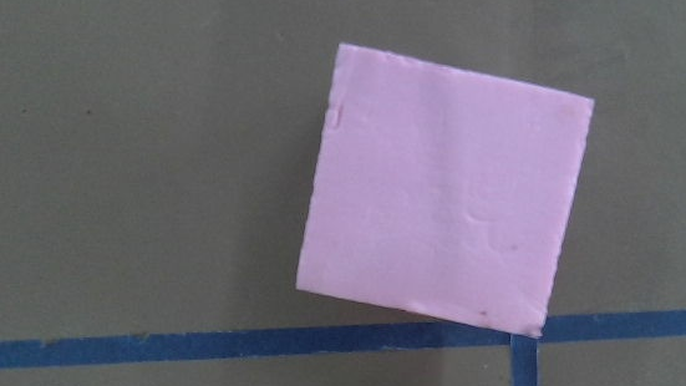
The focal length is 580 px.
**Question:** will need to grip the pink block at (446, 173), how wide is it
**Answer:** 61 mm

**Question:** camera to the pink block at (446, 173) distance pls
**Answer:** 137 mm

